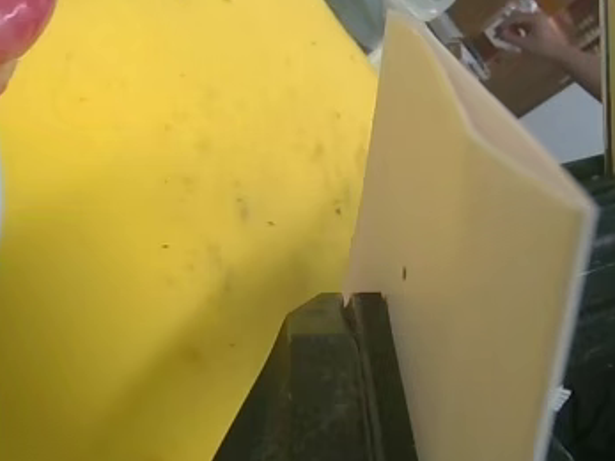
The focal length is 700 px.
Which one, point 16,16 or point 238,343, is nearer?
point 16,16

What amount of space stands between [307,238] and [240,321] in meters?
0.058

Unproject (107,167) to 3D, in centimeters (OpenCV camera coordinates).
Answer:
(-5.4, -1.7, 18.7)

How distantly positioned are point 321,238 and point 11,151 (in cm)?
11.7

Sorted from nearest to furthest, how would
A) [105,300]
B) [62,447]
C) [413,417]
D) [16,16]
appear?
[413,417], [16,16], [62,447], [105,300]

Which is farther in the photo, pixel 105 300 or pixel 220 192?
pixel 220 192

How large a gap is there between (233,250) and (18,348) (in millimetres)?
80

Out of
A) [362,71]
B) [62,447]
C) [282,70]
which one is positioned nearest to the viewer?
[62,447]

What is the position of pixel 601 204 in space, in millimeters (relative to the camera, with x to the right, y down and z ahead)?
(55, -5, 132)

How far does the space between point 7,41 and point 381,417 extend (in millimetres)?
71

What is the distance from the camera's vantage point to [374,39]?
42.2 centimetres

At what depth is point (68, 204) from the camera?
0.554 feet

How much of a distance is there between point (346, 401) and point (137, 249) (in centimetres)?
12.4

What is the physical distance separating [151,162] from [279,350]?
133 mm

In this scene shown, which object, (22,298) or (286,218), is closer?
(22,298)

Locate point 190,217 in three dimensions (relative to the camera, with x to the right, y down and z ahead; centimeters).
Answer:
(-3.4, -0.4, 20.2)

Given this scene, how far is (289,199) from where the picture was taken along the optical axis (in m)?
0.250

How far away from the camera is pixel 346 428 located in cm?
6.3

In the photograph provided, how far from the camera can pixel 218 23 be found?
0.279 metres

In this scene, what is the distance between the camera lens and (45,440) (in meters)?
0.132

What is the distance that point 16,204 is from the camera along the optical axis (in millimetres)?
157

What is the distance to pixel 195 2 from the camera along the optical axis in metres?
0.274

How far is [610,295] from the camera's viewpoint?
0.430 ft
